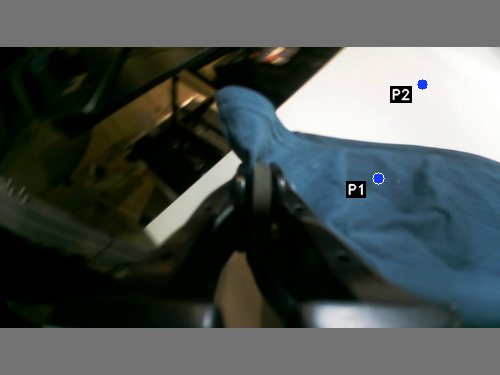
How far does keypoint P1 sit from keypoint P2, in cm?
Roughly 25.2 cm.

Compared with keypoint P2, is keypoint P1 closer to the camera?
Yes.

